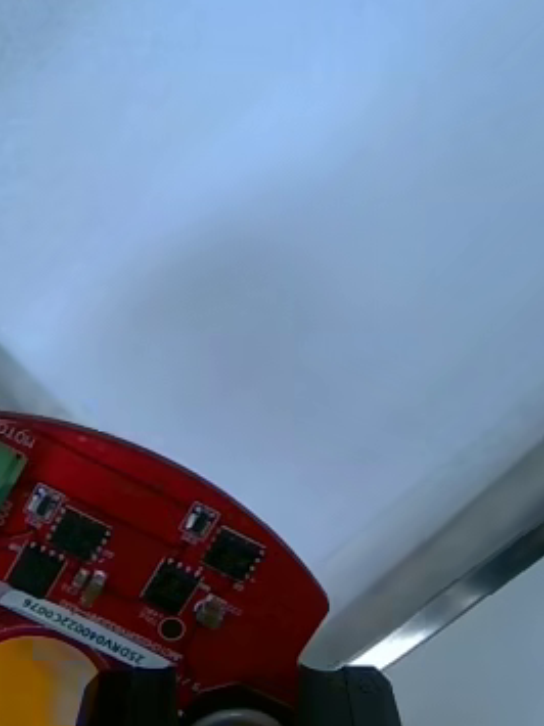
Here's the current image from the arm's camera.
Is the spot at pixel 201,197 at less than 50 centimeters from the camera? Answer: Yes.
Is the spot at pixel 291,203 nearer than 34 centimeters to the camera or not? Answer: Yes.
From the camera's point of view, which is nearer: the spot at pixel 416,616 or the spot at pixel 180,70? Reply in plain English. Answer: That would be the spot at pixel 180,70.
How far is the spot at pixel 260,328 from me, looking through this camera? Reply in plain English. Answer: Approximately 22.0 centimeters.
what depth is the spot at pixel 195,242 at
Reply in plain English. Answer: It's about 20.9 centimeters away.
